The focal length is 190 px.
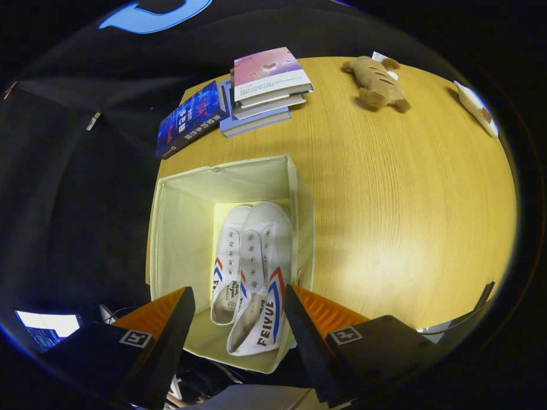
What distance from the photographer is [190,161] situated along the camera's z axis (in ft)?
1.532

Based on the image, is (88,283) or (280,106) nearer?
(280,106)

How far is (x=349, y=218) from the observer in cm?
31.5

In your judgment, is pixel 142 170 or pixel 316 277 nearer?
pixel 316 277

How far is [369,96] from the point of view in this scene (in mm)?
293

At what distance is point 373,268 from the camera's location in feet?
0.918

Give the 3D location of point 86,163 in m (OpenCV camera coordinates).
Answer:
(-0.819, -0.239, 0.535)

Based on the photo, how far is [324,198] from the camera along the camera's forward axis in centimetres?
33.8

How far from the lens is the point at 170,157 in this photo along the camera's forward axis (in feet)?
1.643

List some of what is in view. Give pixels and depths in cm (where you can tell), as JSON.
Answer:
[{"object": "open storage box", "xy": [180, 231], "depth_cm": 28.6}, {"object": "dark blue book", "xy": [190, 118], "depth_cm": 42.6}, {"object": "stuffed toy", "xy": [377, 83]}, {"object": "open worktop", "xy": [389, 219], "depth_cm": 29.0}]

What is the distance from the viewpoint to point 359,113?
0.345 m

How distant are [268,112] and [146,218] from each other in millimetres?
803

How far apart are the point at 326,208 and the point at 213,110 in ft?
1.144

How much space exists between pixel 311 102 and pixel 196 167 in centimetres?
34.4

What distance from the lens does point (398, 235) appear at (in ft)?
0.911

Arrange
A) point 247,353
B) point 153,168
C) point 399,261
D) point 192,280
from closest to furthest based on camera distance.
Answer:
1. point 247,353
2. point 399,261
3. point 192,280
4. point 153,168

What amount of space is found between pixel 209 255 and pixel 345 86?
0.560m

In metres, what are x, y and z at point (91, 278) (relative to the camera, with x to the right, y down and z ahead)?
(-0.817, 0.384, 0.513)
